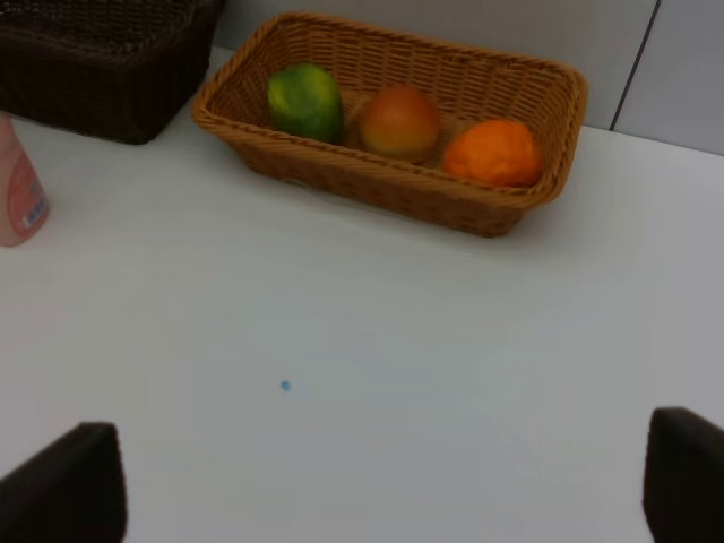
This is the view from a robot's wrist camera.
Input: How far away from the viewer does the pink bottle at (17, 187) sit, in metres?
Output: 0.478
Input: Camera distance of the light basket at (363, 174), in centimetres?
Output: 49.6
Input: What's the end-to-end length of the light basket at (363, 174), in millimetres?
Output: 283
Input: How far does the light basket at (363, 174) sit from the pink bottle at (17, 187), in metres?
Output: 0.238
